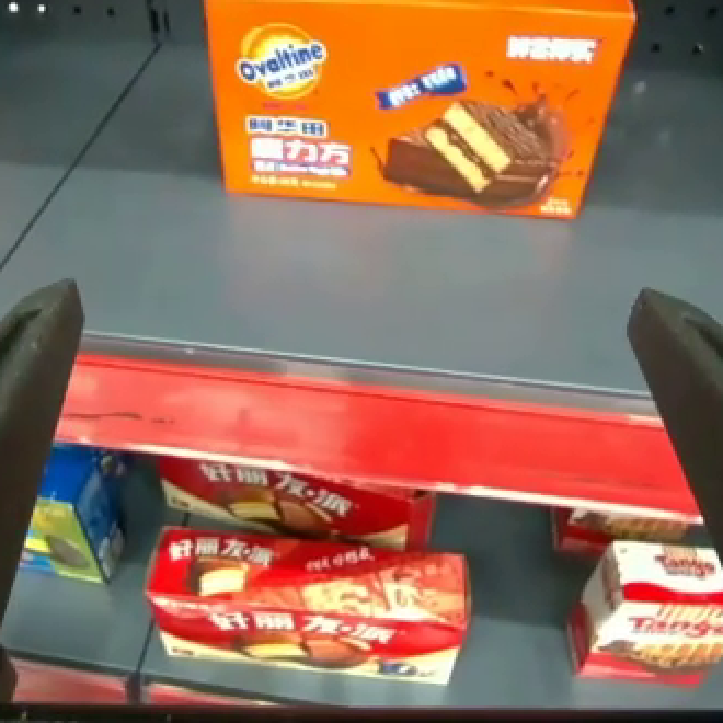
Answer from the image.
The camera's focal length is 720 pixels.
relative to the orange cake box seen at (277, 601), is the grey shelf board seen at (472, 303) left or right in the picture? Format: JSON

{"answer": "right"}

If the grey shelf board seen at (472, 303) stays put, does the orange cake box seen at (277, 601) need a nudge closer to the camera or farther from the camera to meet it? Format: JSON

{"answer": "closer"}

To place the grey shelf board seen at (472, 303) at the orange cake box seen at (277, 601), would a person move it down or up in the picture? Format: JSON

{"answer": "down"}

